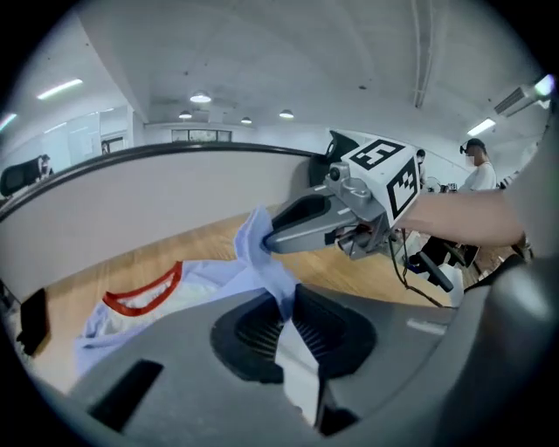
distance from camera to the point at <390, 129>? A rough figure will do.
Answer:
2999 millimeters
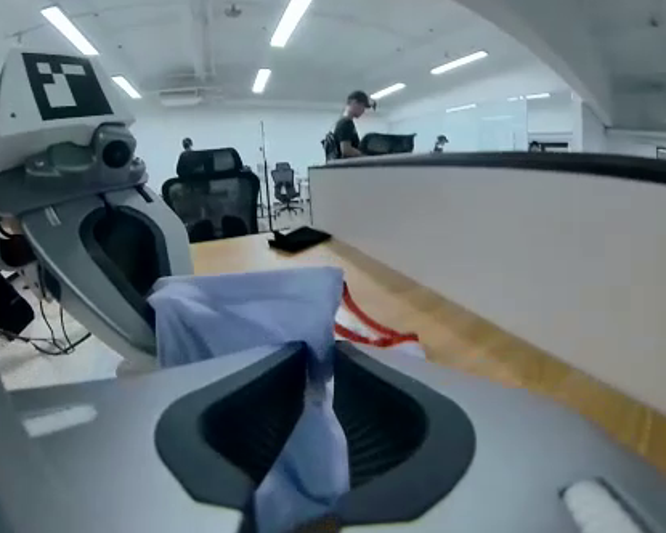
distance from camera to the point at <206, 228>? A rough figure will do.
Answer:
1189 millimeters
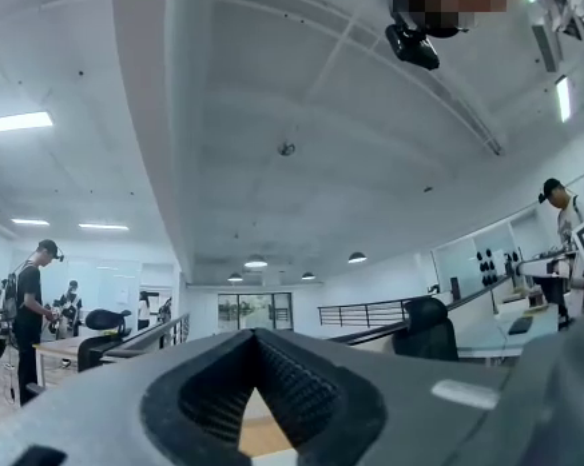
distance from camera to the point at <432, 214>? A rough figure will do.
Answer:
4921 millimeters
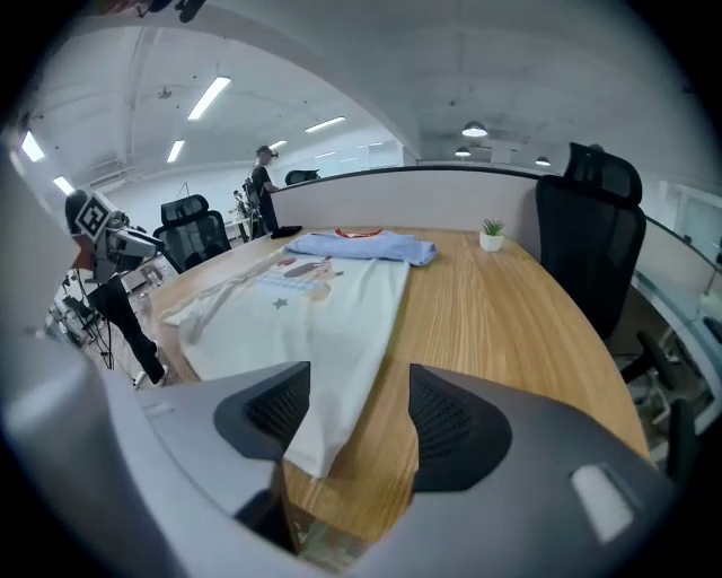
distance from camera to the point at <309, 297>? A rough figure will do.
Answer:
295 millimeters
